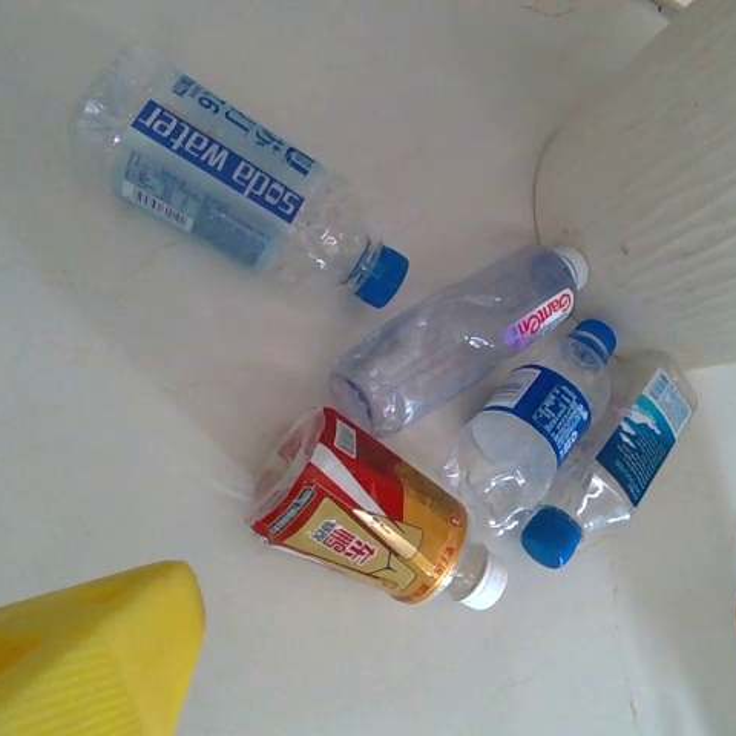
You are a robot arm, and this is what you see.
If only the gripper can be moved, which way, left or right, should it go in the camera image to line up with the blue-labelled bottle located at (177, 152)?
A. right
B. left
B.

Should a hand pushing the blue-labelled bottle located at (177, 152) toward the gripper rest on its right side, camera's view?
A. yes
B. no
B.

